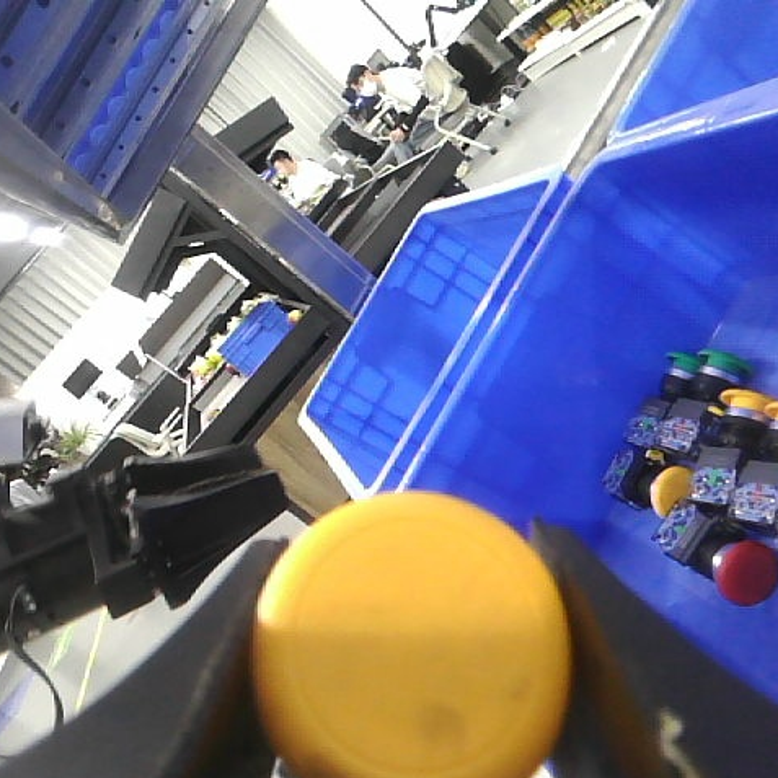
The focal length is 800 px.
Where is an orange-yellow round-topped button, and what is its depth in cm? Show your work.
Position in the image: (416, 656)
Endpoints: (255, 637), (568, 637)
Apparent span = 568 - 255 = 313 px
True span: about 3.5 cm
Distance = focal length * true span / apparent span = 800 * 3.5 / 313 = 8.9 cm
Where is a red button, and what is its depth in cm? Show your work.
Position in the image: (746, 574)
Endpoints: (746, 542), (746, 605)
Apparent span = 605 - 542 = 63 px
True span: about 3.6 cm
Distance = focal length * true span / apparent span = 800 * 3.6 / 63 = 45.7 cm
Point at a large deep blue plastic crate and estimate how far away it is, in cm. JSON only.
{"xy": [752, 232], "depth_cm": 54.9}
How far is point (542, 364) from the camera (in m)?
0.593
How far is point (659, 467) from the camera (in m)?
0.565
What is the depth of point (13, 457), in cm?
38.3
